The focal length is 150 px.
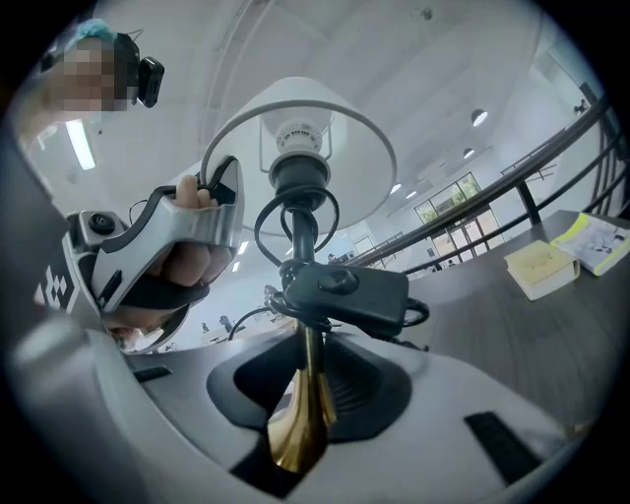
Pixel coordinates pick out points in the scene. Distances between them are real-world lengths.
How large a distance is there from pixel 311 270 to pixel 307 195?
0.067 meters

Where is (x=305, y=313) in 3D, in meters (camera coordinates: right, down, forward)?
(-0.007, 0.040, 0.090)

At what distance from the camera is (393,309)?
7.9 cm

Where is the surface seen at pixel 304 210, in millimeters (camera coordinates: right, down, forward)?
(-10, -35, 124)

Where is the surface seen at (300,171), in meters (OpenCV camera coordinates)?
(-0.015, -0.076, 0.132)

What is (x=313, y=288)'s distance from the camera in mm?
93

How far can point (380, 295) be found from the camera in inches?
3.37

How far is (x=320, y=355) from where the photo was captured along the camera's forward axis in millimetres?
94

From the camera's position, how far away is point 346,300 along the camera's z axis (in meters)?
0.086

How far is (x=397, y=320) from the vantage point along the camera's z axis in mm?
74

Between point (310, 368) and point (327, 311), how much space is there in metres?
0.050

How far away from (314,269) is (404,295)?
0.061 meters

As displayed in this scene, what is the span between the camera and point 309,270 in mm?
100

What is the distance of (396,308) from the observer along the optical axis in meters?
0.079

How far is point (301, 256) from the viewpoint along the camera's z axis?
111 millimetres
